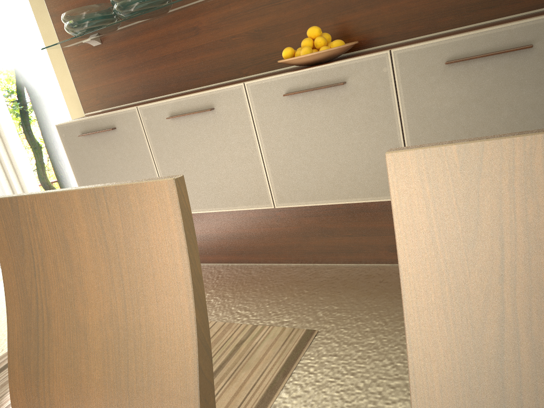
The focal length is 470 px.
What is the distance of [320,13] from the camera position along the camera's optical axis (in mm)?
2061

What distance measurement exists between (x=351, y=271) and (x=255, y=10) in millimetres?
1347

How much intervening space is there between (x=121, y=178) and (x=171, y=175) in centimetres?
35

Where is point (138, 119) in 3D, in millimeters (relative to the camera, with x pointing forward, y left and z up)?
(2296, 651, 410)

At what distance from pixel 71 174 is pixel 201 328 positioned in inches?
127

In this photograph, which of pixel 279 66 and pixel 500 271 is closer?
pixel 500 271

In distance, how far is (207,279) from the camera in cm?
271

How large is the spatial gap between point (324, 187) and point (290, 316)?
2.01 feet

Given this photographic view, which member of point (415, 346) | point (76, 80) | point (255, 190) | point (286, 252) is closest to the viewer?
point (415, 346)

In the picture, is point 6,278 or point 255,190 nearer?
point 6,278

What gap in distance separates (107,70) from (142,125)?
0.64m

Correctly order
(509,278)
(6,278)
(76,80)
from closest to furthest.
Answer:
1. (509,278)
2. (6,278)
3. (76,80)

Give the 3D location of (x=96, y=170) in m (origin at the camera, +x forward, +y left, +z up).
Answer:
(2.56, 0.95, 0.18)

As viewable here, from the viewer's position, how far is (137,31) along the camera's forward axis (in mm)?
2521

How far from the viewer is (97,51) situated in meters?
2.70

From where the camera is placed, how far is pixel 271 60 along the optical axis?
2247 millimetres

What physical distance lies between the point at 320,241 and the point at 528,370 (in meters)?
2.14

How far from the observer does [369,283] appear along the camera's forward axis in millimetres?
2237

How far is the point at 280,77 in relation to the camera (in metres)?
1.89

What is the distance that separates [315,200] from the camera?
6.64ft

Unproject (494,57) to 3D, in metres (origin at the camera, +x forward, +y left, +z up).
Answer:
(1.53, -0.72, 0.48)

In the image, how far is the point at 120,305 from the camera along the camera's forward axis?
0.57 m

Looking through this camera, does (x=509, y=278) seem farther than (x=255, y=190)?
No
